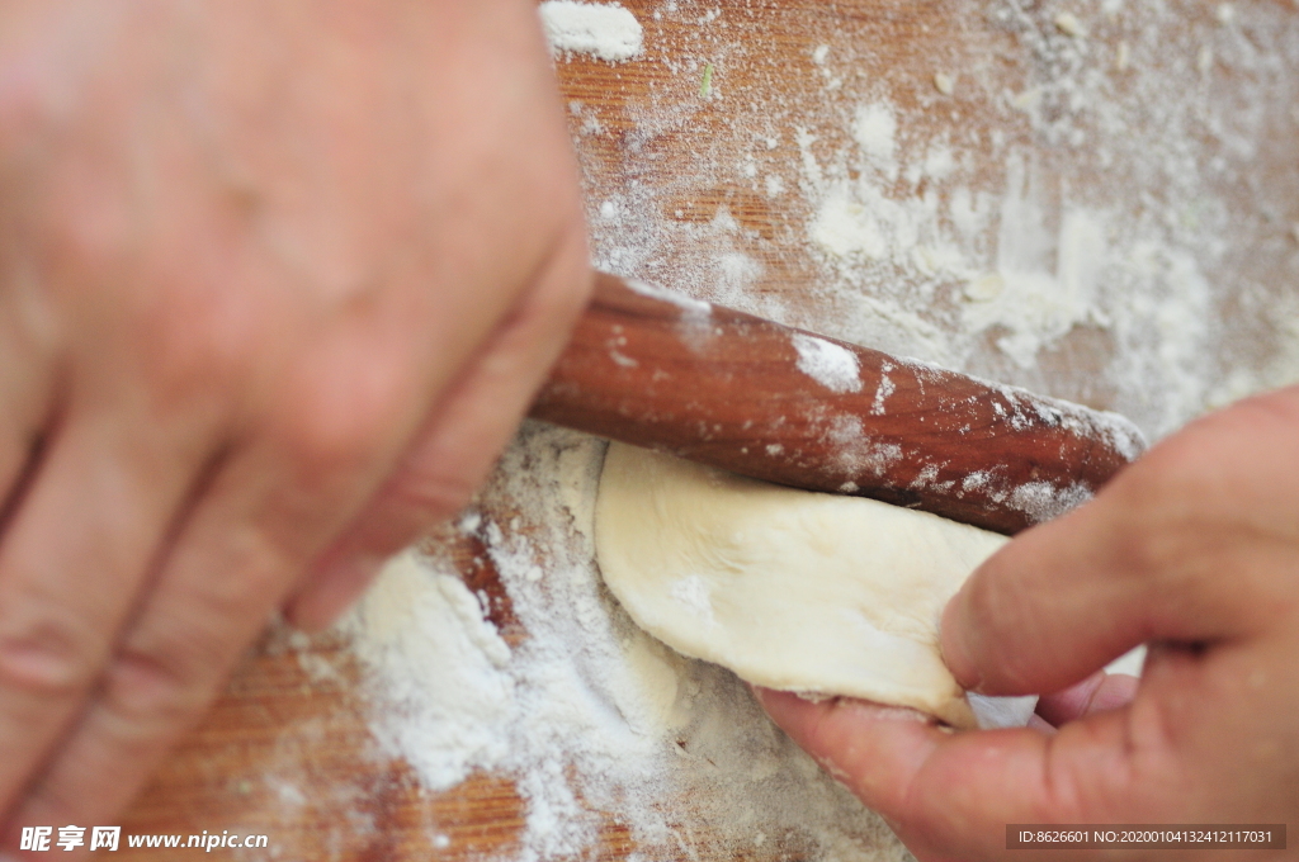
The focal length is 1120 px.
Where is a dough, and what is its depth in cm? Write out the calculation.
Pixel: (790, 583)
Opposite edges: (599, 514), (1031, 700)
Span in the image = √((1031 − 599)² + (700 − 514)²) = 470 px
Real span ≈ 9.4 cm
Distance from the camera = focal length × real span ÷ span in the image = 1120 × 9.4 ÷ 470 = 22.4 cm
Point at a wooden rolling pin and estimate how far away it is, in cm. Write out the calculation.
Pixel: (827, 415)
Opposite edges: (562, 358), (1114, 472)
Span in the image = √((1114 − 562)² + (472 − 358)²) = 564 px
Real span ≈ 11.0 cm
Distance from the camera = focal length × real span ÷ span in the image = 1120 × 11.0 ÷ 564 = 21.8 cm
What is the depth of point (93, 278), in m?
0.14
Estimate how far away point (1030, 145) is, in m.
0.31
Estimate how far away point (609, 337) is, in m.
0.19
